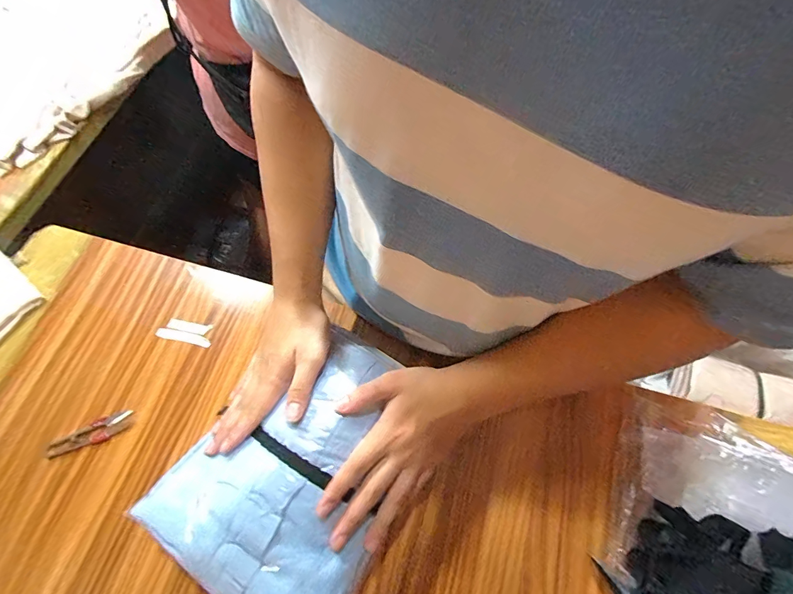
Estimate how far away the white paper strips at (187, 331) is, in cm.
51.4
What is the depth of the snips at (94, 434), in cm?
46.2
